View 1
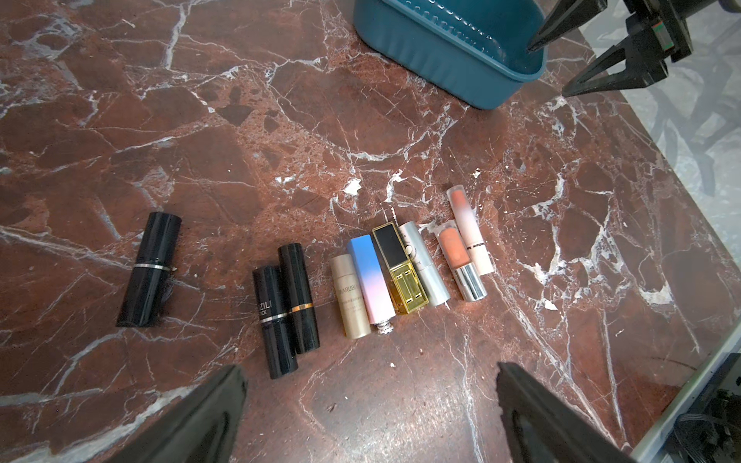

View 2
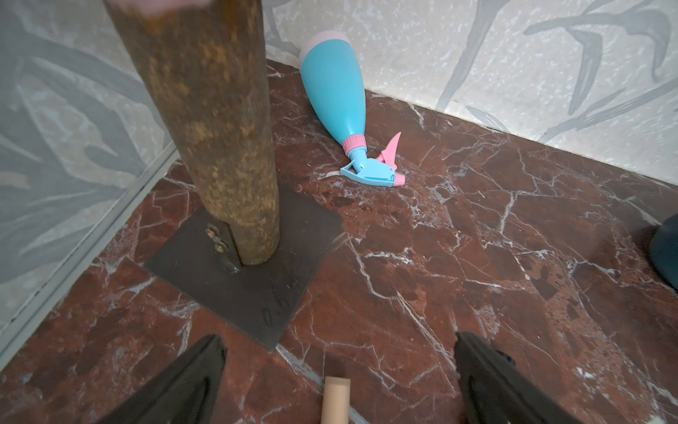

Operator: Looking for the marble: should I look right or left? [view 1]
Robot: left
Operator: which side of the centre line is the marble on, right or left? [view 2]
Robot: right
